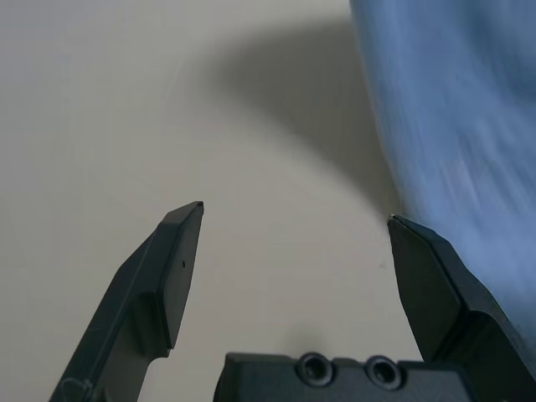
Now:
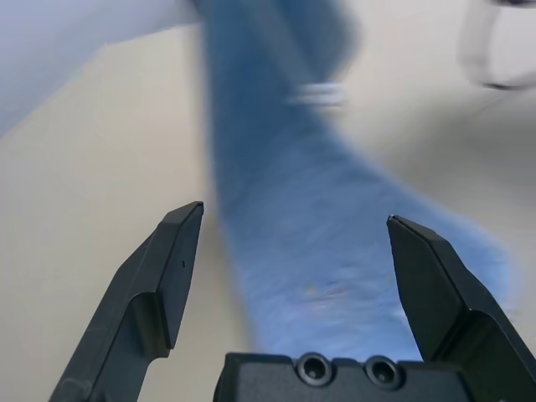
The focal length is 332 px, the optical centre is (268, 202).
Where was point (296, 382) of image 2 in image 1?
on the gripper
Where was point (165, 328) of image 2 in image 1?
on the gripper
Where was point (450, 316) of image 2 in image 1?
on the gripper
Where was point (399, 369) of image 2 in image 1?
on the gripper
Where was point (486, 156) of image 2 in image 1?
out of view
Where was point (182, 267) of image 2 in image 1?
on the gripper
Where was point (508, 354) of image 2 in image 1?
on the gripper
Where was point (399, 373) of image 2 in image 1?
on the gripper
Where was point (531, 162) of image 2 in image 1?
out of view
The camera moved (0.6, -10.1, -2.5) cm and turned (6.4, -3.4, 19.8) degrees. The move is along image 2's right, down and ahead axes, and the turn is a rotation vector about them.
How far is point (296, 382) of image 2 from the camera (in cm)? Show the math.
In image 1: it moves with the camera, so can't triangulate
Depth by eye ≈ 5.7 cm
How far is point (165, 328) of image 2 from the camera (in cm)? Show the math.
In image 1: it moves with the camera, so can't triangulate
Depth by eye ≈ 8.6 cm
